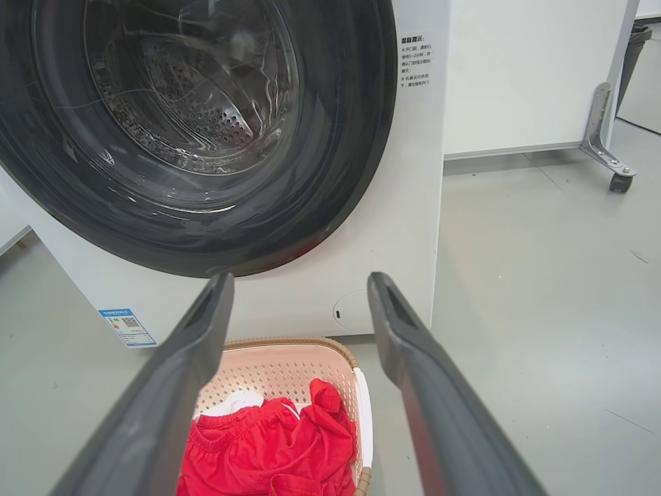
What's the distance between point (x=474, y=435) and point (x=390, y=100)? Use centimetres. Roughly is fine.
37
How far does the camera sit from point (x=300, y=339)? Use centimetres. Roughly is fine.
47
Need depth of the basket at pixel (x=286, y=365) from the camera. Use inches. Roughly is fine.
19
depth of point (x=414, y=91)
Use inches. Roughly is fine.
15
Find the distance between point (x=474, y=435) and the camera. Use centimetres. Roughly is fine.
6
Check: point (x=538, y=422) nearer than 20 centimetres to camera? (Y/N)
N
